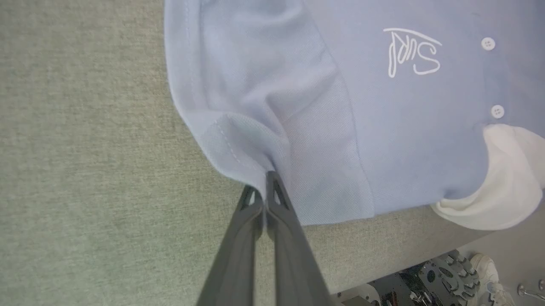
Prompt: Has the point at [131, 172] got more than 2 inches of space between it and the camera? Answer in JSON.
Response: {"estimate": true}

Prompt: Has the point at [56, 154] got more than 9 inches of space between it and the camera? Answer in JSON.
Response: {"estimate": false}

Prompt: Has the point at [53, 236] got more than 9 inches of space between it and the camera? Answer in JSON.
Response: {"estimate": false}

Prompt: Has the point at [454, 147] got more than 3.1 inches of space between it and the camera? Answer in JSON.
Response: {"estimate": true}

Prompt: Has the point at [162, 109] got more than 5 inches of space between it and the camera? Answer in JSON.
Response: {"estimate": false}

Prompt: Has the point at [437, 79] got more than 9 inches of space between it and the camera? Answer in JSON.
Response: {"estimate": false}

